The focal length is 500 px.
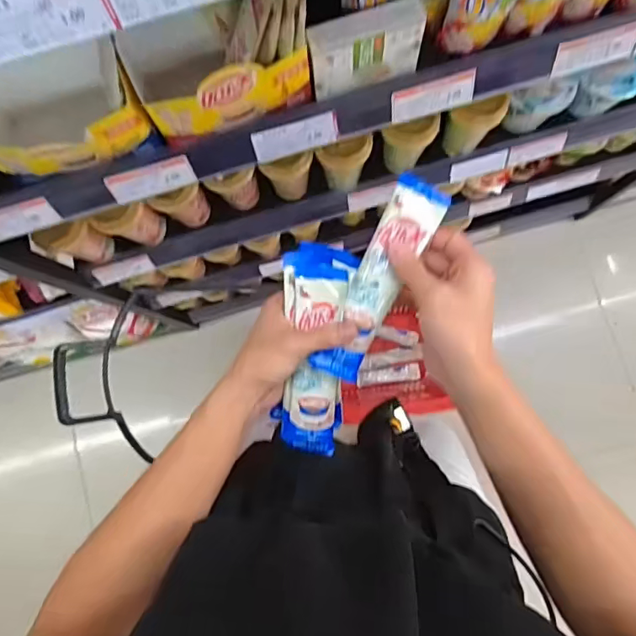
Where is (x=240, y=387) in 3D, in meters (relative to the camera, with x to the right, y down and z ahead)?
(-0.066, 0.059, 0.425)

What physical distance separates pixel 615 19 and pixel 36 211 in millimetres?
667

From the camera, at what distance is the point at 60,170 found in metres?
0.508

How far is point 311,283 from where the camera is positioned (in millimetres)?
433

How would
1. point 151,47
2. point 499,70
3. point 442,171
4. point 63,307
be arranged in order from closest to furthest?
point 151,47
point 499,70
point 442,171
point 63,307

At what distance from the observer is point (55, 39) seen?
1.061 feet

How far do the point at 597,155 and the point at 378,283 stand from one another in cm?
84.2

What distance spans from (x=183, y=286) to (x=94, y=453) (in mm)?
775

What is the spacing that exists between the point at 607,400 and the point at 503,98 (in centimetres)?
103.8

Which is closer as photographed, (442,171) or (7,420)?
(442,171)

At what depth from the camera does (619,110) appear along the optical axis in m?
0.778

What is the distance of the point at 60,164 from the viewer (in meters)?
0.502

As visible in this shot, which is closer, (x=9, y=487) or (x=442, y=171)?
(x=442, y=171)

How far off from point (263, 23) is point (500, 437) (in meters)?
0.398

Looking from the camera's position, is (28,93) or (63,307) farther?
(63,307)

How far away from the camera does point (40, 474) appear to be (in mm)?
2109

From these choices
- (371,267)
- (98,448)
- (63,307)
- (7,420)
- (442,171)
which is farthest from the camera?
(7,420)

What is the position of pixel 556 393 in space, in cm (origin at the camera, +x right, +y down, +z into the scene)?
(73.0, 23.0, 154.5)

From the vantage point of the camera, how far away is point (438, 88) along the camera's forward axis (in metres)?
0.541

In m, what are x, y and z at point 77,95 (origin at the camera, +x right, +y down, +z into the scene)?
(-0.296, -0.274, 0.604)

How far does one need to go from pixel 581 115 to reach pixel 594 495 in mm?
634

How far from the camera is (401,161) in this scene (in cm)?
77.6

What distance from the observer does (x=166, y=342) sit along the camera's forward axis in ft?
5.214
